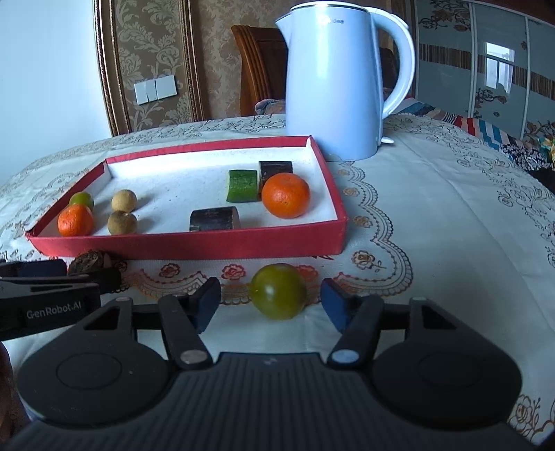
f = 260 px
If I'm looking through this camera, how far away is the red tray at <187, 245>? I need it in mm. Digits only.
183
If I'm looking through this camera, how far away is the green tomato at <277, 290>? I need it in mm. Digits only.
140
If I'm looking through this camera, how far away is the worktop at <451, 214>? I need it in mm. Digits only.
222
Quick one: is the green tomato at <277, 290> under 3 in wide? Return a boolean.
true
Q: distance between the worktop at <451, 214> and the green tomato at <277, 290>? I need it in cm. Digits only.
20.8
